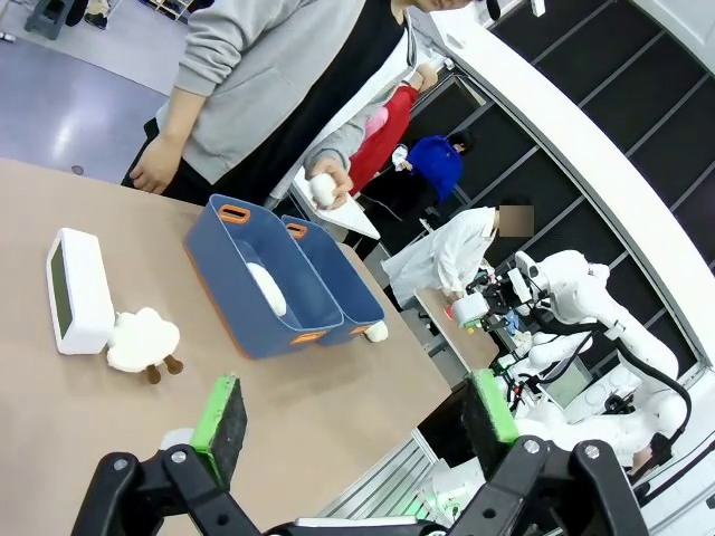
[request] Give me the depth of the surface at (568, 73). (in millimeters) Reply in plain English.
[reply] The z-distance from the camera to the surface at (568, 73) is 3594mm.
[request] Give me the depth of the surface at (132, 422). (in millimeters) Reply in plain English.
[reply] The z-distance from the camera to the surface at (132, 422) is 368mm.
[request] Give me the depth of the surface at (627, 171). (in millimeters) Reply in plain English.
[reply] The z-distance from the camera to the surface at (627, 171) is 3379mm.
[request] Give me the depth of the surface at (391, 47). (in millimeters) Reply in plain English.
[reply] The z-distance from the camera to the surface at (391, 47) is 818mm.
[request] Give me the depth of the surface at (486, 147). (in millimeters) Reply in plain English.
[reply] The z-distance from the camera to the surface at (486, 147) is 4283mm.
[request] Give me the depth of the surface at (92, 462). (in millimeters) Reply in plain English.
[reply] The z-distance from the camera to the surface at (92, 462) is 296mm.
